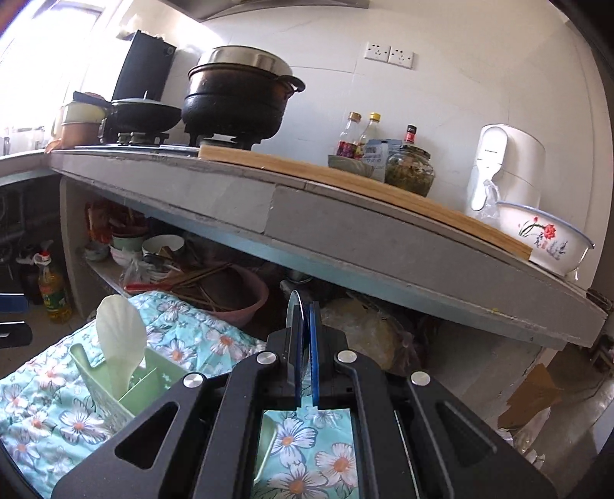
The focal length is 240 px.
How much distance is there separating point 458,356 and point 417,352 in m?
0.141

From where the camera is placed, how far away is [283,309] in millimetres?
629

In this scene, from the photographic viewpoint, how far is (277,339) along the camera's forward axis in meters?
0.094

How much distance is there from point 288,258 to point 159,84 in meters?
1.260

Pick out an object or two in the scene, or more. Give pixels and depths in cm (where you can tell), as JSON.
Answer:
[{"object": "metal spoon", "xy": [294, 298]}, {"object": "table", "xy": [345, 227], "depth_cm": 22.9}]

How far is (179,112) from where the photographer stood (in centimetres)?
64.3

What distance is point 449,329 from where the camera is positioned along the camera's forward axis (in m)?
0.459

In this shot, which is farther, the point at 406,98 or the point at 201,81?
the point at 406,98

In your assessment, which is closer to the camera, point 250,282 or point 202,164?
point 202,164

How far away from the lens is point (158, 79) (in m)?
0.797

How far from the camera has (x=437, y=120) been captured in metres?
0.614

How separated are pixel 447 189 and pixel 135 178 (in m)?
0.831

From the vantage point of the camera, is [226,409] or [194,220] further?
[194,220]

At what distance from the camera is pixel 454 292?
21.1cm

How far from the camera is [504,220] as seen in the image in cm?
28.5

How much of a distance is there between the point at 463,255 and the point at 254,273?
0.617 meters

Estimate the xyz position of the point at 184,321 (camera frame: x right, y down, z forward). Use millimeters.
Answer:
(-212, 124, 357)

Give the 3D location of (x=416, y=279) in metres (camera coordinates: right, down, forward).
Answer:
(0.111, 0.030, 0.220)
